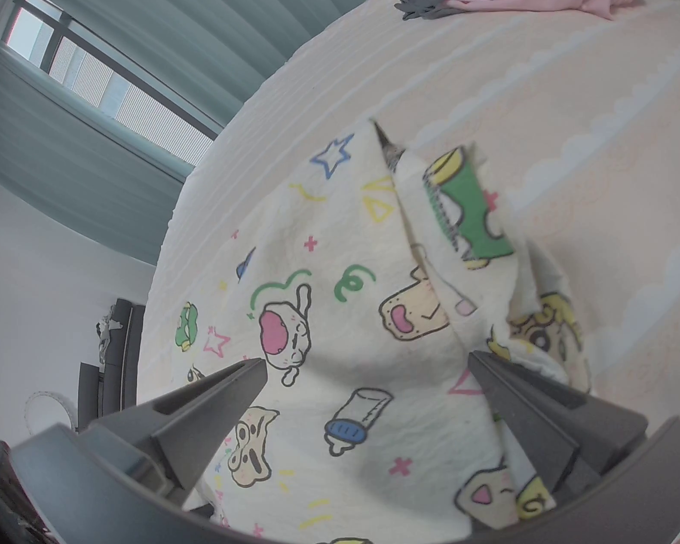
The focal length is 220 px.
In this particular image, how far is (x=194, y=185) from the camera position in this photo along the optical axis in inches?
29.12

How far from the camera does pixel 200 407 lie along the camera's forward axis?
0.179ft

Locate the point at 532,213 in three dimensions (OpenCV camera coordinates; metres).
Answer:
(0.087, -0.025, 0.077)

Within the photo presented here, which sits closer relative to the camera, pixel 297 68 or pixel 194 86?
pixel 297 68

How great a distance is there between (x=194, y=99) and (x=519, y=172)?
1.689 metres

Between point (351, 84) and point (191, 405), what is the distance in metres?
0.324

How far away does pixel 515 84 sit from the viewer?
0.090 m

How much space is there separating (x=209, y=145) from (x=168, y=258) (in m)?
1.218

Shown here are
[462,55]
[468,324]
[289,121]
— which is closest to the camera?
[468,324]

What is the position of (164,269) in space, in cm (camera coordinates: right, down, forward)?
(-53.2, 0.2, 58.2)

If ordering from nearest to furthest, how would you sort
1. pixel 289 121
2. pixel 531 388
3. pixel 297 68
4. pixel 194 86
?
pixel 531 388 → pixel 289 121 → pixel 297 68 → pixel 194 86

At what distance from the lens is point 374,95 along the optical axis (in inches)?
7.06

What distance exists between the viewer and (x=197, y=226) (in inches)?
16.88

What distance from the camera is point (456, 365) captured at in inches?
3.21

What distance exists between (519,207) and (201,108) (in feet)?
5.584

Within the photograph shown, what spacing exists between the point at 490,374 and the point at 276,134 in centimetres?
39.5

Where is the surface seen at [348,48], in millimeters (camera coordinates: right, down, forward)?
(6, -422, 302)

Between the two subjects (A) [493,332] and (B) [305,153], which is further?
(B) [305,153]

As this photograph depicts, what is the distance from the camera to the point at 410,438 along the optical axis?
0.081 m

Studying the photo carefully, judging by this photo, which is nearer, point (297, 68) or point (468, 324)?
point (468, 324)

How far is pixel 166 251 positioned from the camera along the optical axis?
26.06 inches

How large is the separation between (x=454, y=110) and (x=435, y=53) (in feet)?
0.364

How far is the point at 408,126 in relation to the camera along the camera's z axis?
0.451 ft
